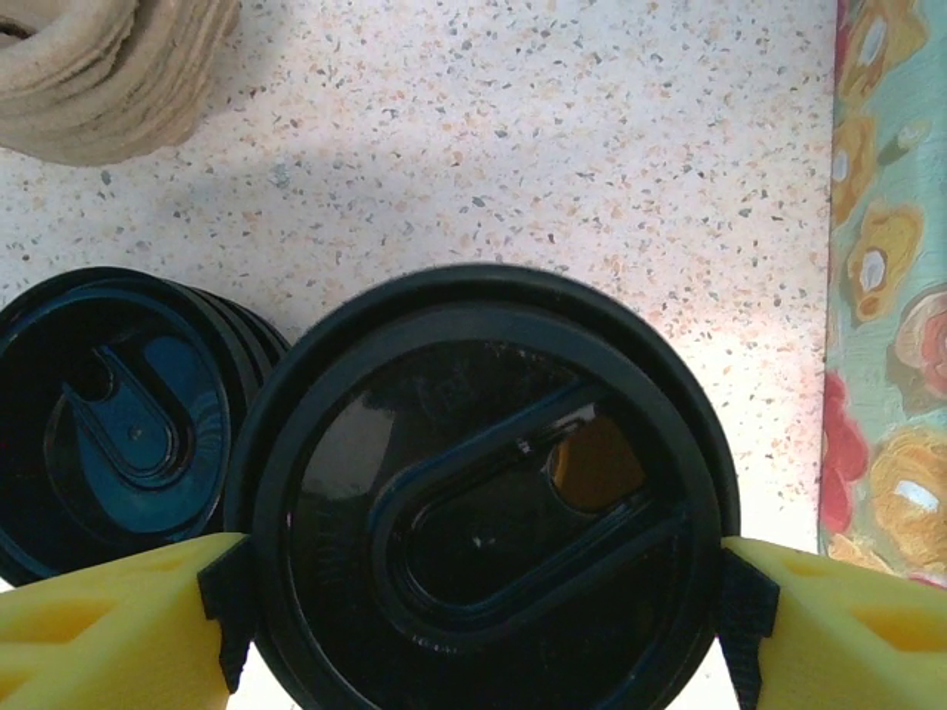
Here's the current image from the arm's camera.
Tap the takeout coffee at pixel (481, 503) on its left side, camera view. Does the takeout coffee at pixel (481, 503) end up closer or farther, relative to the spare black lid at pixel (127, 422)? Farther
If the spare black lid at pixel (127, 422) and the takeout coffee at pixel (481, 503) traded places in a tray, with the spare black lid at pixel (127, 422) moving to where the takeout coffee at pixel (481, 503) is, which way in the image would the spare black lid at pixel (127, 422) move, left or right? Right
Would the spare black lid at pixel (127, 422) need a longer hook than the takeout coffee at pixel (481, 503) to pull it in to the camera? Yes
